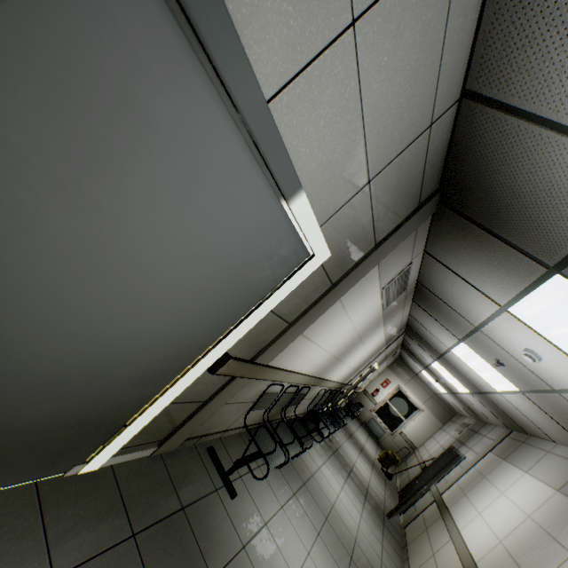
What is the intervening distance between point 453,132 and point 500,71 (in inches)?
19.4

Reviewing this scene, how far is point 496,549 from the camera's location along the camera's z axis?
3.65 meters

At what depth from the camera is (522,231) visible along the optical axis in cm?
198

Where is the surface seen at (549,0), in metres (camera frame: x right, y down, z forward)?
(1.00, -1.07, 1.07)

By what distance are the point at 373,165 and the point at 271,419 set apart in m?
4.30

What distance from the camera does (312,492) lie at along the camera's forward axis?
427cm

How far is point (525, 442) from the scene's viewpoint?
538cm

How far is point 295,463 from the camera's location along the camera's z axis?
449 centimetres

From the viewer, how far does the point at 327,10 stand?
87cm

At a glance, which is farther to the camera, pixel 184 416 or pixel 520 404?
pixel 520 404

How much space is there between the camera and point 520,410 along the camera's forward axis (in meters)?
4.80

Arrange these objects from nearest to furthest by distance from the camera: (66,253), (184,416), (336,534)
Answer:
(66,253), (184,416), (336,534)

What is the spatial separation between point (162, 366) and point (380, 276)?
2303 millimetres

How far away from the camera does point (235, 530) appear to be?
2.55 m

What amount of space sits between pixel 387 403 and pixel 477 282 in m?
11.4

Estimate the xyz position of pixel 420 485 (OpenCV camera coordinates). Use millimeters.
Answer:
(2923, 4332, 6094)

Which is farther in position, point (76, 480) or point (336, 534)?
point (336, 534)

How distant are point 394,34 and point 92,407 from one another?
2.17 m

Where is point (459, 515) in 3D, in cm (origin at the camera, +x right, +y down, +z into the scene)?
(309, 408, 501)

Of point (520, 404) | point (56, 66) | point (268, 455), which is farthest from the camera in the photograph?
point (520, 404)

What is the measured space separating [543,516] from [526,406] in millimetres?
1434

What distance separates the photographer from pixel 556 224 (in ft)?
5.67

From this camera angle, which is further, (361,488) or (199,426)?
(361,488)
